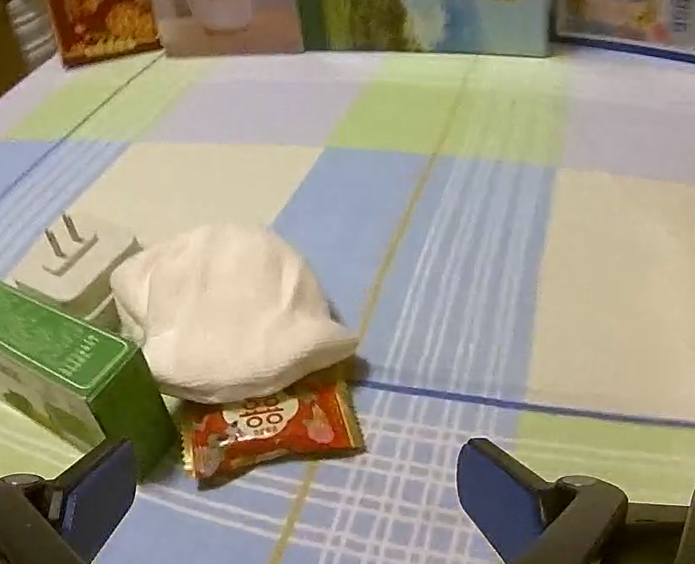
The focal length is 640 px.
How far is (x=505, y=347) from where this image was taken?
271 mm

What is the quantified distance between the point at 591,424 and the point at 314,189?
0.677 feet

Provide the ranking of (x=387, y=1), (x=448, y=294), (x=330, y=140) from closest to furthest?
(x=448, y=294)
(x=330, y=140)
(x=387, y=1)

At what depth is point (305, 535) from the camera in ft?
0.706

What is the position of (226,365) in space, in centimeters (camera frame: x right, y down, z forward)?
(-4.5, 3.1, 23.7)

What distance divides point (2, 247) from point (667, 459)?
0.380m

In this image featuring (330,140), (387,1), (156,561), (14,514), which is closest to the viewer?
(14,514)

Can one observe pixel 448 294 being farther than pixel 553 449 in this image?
Yes

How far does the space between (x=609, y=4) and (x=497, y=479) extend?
469 mm

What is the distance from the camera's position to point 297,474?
23.5 centimetres

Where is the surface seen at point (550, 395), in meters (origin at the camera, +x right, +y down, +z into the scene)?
(0.083, 0.045, 0.249)

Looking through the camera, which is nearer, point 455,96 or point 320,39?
point 455,96

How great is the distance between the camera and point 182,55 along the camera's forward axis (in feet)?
1.763

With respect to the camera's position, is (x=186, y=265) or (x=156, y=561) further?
(x=186, y=265)

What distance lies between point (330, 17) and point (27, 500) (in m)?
0.477

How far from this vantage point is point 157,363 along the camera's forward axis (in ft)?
0.779

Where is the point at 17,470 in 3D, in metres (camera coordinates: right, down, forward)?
(-0.141, 0.081, 0.242)

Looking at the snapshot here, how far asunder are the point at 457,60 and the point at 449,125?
0.350ft

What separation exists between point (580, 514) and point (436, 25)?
1.506ft

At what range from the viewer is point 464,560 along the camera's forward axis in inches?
7.98

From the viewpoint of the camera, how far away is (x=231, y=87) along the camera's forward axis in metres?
0.483

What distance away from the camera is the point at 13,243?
14.31 inches

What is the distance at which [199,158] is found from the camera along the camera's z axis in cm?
40.8
